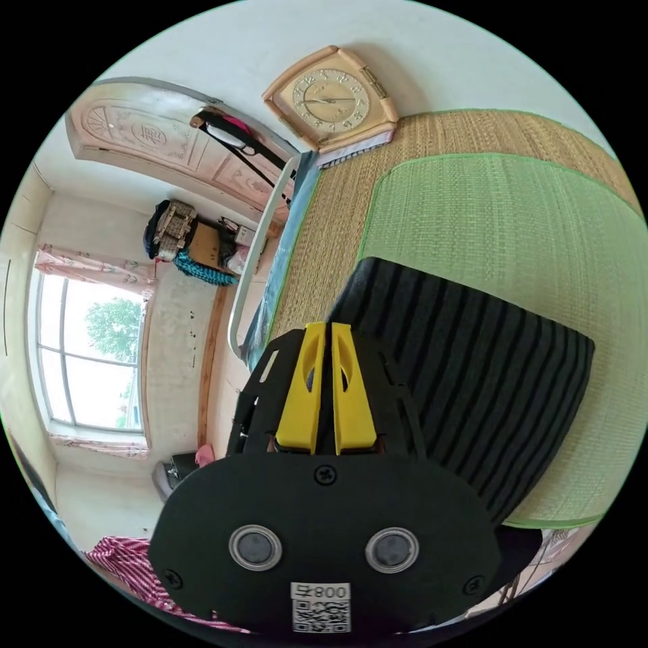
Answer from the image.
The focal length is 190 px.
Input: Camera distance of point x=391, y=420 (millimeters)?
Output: 65
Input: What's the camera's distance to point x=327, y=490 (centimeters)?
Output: 4.1
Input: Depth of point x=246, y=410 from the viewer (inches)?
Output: 2.7
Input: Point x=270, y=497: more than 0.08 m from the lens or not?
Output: no
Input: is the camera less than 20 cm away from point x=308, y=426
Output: yes
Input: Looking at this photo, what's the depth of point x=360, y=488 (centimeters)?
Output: 4.1
